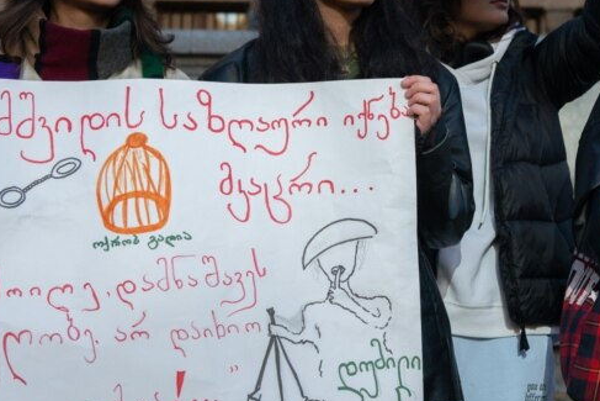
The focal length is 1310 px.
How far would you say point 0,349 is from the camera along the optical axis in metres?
3.36

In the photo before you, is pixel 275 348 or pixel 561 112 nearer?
pixel 275 348

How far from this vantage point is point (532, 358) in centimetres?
385

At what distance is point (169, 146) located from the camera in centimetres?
343

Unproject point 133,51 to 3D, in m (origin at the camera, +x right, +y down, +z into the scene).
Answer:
(-0.47, -0.42, 3.67)

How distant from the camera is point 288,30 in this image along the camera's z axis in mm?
3520

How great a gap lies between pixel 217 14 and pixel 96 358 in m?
12.1

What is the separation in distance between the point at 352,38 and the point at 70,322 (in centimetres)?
109

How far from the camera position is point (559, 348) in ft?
11.7

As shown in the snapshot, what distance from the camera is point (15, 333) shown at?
337 centimetres

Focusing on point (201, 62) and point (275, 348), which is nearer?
point (275, 348)

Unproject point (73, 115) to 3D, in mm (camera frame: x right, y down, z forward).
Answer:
(-595, -225, 3462)

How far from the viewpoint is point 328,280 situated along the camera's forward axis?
335 centimetres

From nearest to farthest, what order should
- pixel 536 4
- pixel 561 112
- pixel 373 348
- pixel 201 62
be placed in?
pixel 373 348
pixel 561 112
pixel 201 62
pixel 536 4

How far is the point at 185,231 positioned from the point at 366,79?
61 cm

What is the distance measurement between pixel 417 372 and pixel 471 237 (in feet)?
2.43

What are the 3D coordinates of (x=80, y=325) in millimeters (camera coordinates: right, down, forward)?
(-554, 314, 3366)

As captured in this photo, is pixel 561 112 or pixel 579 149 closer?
pixel 579 149

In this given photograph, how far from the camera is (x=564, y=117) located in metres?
5.54

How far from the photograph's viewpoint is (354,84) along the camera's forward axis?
11.0 ft

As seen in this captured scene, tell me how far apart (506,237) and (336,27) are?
2.71 feet

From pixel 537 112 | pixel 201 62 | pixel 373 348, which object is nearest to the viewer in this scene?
pixel 373 348

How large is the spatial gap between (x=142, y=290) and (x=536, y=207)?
1.26m
